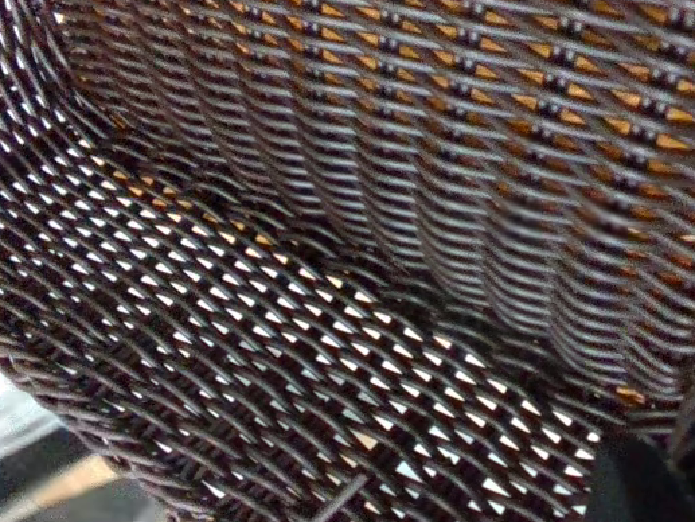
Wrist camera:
Prompt: camera distance: the orange-brown basket at <666, 116> less than pixel <178, 125>? Return a boolean.
Response: True

Prompt: Let me know the depth of pixel <10, 3>. Measure in centimetres. Don't use digits.
Response: Thirty-three centimetres.

Prompt: Pixel <307, 284> or pixel <592, 312>, farther from camera?
Response: Pixel <307, 284>.

